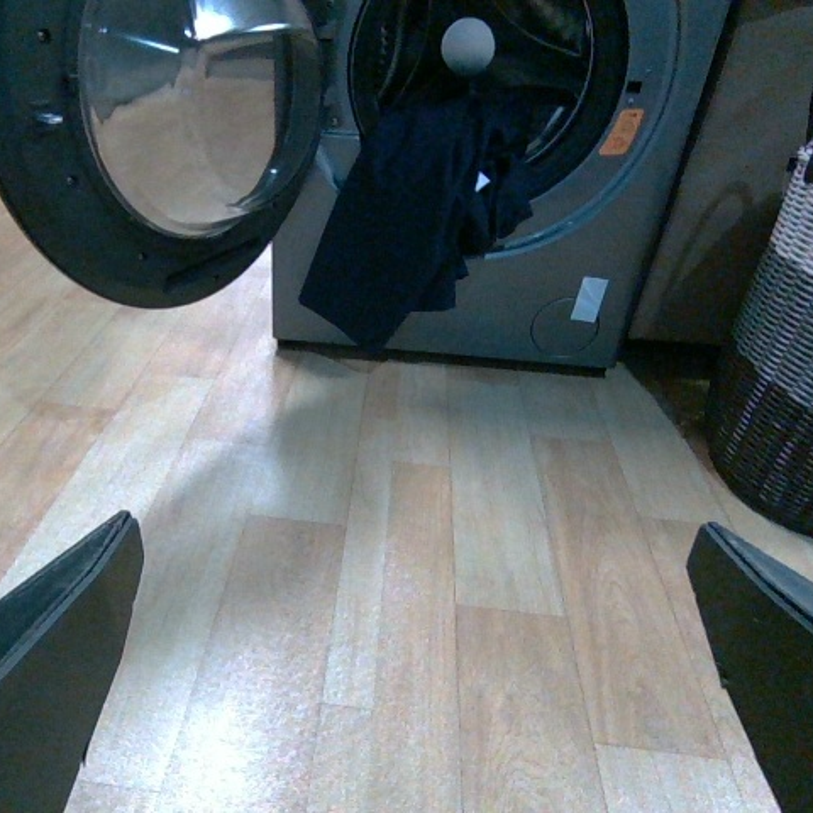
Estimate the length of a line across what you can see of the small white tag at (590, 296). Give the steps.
Actual size ≈ 7.4 cm
Edges: (582, 321), (597, 277)
Size in pixels = √((597 - 582)² + (321 - 277)²) = 46 px
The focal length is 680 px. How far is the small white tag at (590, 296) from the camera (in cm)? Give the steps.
Depth = focal length · actual size / size in pixels = 680 · 7.4 / 46 = 109.4 cm
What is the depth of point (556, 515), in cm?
90.7
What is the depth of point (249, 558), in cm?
80.7
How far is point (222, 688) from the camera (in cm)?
65.8
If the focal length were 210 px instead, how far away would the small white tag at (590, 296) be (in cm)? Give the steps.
Depth = focal length · actual size / size in pixels = 210 · 7.4 / 46 = 33.8 cm
